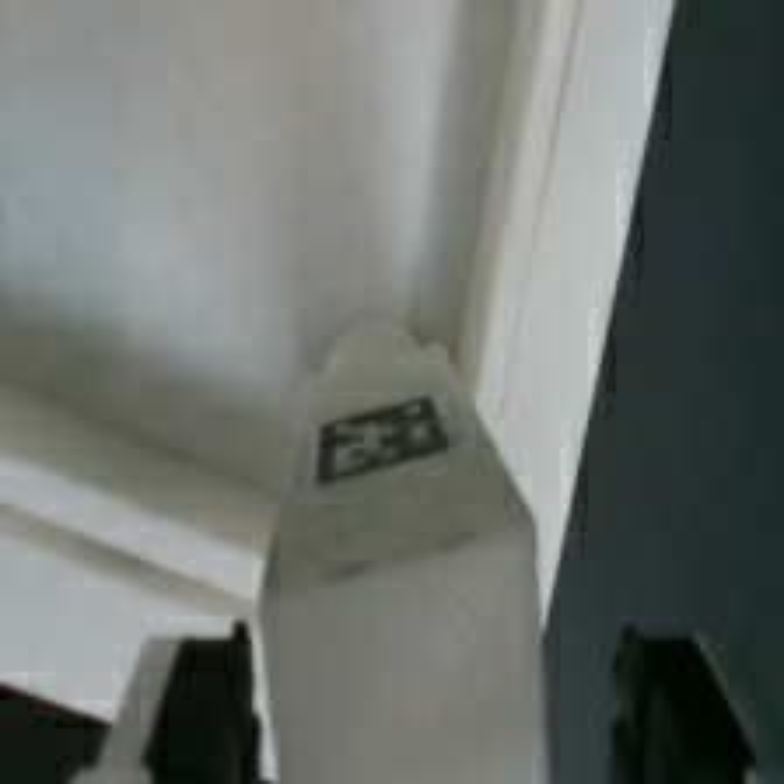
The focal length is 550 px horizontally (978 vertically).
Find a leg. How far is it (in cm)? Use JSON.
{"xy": [393, 544], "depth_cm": 6.2}
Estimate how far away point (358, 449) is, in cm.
8.5
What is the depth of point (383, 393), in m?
0.104
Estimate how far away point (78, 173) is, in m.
0.136
